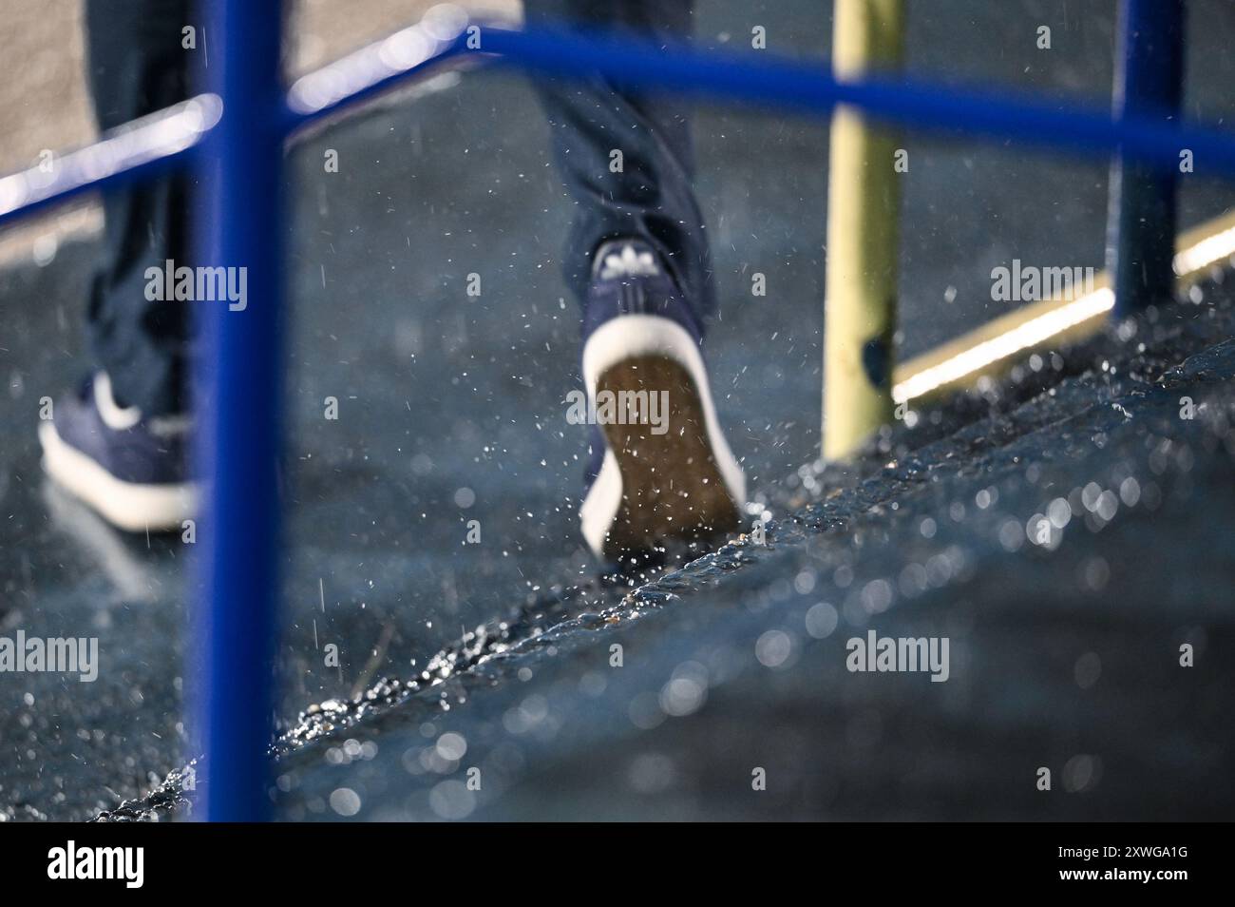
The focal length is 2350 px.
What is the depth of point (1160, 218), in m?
2.176
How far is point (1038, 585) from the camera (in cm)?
210.9
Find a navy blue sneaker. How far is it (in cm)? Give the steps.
Pixel: (651, 413)
Edges: (626, 240), (668, 541)
Size in pixels = √((668 − 626)² + (541 − 240)²) = 304 px
Physical size ≈ 25.0 cm
Depth = focal length × physical size / size in pixels = 2350 × 25.0 / 304 = 193.3 cm
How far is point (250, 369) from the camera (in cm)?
141.5
